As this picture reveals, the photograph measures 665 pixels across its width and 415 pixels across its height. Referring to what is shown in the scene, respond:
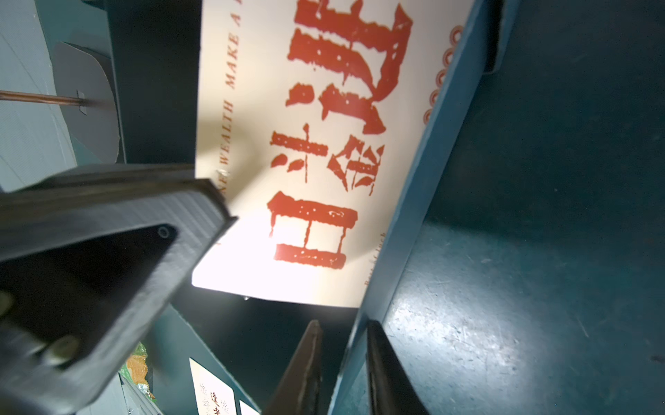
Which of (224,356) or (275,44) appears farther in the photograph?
(224,356)

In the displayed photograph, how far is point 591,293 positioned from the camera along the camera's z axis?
97 mm

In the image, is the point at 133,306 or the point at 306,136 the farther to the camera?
the point at 306,136

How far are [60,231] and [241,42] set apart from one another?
75mm

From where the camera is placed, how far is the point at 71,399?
0.242ft

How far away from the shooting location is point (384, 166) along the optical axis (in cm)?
10.1

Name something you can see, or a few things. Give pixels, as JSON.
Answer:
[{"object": "drawer", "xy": [413, 201]}]

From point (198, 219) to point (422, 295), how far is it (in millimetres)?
121

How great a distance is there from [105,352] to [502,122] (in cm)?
16.5

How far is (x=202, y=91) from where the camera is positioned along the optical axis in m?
0.09

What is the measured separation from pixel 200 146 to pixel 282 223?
0.04 m

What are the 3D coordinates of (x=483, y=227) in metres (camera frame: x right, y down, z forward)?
(0.071, 0.010, 0.113)

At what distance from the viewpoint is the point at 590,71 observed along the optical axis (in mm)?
86

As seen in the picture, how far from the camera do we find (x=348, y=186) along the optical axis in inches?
3.98

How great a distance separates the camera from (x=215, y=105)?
0.289 feet

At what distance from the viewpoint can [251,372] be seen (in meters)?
0.13

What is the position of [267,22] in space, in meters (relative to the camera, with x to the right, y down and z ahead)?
(-0.024, -0.060, 0.082)

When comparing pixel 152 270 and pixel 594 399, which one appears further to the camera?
pixel 594 399
